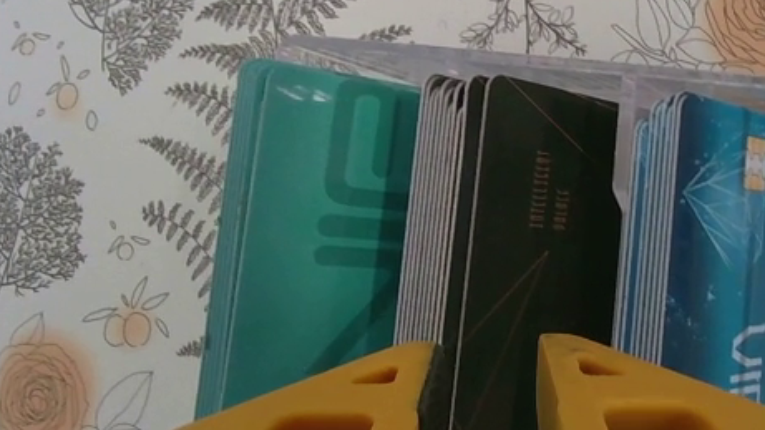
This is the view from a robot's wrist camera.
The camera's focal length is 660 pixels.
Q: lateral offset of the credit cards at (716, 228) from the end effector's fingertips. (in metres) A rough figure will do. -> 0.04 metres to the right or so.
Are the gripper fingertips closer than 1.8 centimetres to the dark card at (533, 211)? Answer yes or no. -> no
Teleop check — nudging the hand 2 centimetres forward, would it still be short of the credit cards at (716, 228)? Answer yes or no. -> yes
